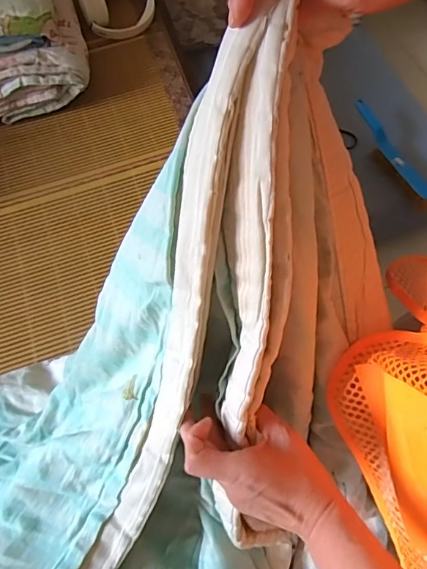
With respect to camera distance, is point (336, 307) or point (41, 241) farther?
point (41, 241)

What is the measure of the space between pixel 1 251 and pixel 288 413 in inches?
23.30

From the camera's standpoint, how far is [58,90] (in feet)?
2.834

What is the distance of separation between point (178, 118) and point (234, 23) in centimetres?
69.3

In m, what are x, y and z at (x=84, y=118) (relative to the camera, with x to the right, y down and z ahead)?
(-0.264, -0.344, 0.908)

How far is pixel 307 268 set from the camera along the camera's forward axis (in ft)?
1.219

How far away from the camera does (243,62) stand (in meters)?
0.251

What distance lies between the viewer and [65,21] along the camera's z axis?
0.884 metres

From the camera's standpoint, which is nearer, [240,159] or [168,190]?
[240,159]

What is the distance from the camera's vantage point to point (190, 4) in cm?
121.2

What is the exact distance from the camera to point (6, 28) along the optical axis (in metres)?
0.793

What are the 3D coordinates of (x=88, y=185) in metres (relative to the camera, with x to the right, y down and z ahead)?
(-0.234, -0.190, 0.851)

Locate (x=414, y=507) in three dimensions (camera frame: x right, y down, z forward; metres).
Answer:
(0.166, 0.179, 0.407)

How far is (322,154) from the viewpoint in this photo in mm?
348

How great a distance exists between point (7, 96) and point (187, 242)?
0.724 metres

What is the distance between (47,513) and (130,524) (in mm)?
102

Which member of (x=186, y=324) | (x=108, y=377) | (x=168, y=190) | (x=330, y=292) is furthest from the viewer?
(x=108, y=377)

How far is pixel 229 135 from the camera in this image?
0.944ft

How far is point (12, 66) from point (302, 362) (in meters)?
0.778

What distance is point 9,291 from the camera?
0.806 metres

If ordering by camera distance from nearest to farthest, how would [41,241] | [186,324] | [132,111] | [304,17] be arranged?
[304,17], [186,324], [41,241], [132,111]

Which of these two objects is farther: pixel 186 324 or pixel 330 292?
pixel 330 292

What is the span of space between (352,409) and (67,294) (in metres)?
0.528
